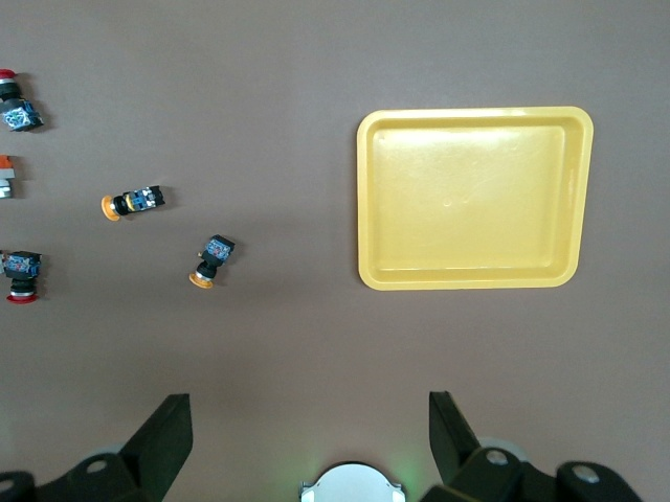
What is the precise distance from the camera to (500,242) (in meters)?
0.635

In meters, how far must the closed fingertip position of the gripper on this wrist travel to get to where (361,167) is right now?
0.464

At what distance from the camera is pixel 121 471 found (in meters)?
0.102

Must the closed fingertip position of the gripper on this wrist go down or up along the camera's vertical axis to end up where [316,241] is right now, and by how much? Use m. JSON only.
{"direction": "up", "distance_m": 0.078}

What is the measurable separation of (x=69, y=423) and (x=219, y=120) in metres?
0.601

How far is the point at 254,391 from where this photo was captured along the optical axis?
27.59 inches

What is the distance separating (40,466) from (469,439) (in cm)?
92.5

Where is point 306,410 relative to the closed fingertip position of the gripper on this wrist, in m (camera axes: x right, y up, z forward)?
(-0.044, -0.217, 0.545)

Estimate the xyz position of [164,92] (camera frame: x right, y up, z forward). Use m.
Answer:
(-0.252, 0.235, 0.589)

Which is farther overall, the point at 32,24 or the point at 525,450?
the point at 525,450

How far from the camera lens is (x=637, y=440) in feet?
2.346

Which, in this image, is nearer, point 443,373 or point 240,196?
point 240,196

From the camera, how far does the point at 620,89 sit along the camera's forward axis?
1.902 feet

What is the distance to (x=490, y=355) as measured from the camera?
679 millimetres

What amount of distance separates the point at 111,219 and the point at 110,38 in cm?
25.9

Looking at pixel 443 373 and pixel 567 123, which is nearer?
pixel 567 123

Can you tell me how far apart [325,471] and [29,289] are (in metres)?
0.587

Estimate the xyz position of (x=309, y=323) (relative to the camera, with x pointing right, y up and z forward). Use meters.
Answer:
(-0.046, -0.117, 0.670)

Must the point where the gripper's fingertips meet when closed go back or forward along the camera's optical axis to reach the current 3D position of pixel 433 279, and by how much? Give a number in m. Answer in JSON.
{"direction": "forward", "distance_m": 0.464}

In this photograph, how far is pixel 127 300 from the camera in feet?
2.181

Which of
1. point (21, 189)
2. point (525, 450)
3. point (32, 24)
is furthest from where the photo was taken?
point (525, 450)

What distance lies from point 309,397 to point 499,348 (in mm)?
335

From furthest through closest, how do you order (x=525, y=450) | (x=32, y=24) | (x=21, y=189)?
(x=525, y=450) → (x=21, y=189) → (x=32, y=24)

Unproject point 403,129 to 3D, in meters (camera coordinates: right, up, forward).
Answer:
(0.098, 0.183, 0.598)

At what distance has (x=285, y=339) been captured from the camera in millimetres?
677

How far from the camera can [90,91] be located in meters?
0.589

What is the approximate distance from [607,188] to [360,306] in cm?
42.1
